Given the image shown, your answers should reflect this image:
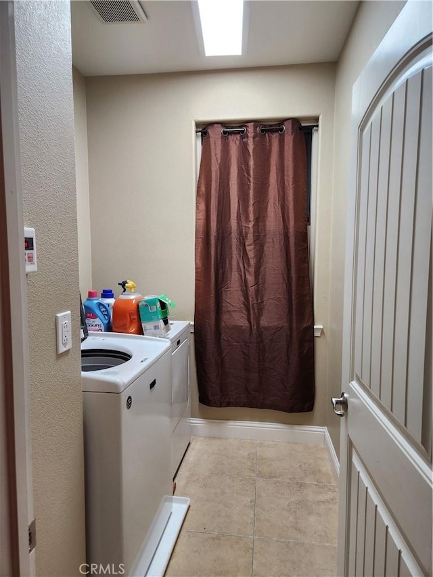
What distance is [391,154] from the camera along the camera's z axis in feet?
2.53

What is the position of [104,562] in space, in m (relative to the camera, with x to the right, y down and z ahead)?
(-0.40, 0.97, 1.18)

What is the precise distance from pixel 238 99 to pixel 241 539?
2.68 m

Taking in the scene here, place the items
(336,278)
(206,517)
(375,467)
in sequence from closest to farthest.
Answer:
(375,467)
(206,517)
(336,278)

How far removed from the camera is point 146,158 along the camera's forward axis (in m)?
2.49

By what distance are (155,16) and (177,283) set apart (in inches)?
64.0

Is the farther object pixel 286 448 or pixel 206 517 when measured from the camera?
pixel 286 448

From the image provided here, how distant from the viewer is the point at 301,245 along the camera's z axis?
236cm

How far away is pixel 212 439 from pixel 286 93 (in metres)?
2.59

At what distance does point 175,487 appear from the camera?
197cm

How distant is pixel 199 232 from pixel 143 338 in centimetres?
102

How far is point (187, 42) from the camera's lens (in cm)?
205

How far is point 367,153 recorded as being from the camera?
0.95 metres

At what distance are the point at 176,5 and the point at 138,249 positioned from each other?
1.49 meters

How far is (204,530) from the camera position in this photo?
1684 millimetres

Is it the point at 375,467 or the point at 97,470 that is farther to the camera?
the point at 97,470

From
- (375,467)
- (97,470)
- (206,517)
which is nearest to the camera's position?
(375,467)

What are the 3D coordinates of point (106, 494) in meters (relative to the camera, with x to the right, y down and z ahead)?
(-0.39, 0.72, 1.17)

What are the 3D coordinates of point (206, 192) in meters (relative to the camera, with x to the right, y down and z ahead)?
(-0.08, -0.71, 2.44)

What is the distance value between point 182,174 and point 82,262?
988mm

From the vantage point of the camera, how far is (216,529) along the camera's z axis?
5.54 feet

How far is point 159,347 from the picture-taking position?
1.60 metres
